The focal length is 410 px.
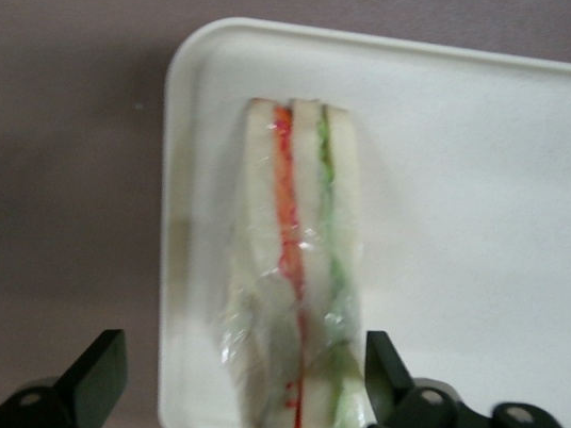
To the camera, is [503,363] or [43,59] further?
[503,363]

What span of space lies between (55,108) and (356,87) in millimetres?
151

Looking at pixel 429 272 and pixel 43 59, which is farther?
pixel 429 272

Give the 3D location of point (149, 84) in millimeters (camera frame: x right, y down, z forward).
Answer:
(-67, -64, 201)

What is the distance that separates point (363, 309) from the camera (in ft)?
0.801

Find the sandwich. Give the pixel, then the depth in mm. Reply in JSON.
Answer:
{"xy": [298, 264], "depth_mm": 162}

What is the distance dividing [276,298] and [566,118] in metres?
0.167

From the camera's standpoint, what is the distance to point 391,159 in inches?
8.30

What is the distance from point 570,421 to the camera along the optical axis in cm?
27.3

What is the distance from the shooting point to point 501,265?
232 millimetres

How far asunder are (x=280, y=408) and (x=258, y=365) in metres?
0.017

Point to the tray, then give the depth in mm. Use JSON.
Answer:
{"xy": [468, 158], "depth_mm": 210}

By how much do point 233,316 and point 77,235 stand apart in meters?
0.120

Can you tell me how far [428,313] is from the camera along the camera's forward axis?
0.244 m

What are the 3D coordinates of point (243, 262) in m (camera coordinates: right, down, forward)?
(-0.017, 0.020, 0.168)

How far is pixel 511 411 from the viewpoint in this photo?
0.099 meters

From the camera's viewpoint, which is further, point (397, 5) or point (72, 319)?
point (72, 319)

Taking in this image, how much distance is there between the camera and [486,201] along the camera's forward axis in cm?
21.8

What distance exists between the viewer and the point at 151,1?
187 millimetres
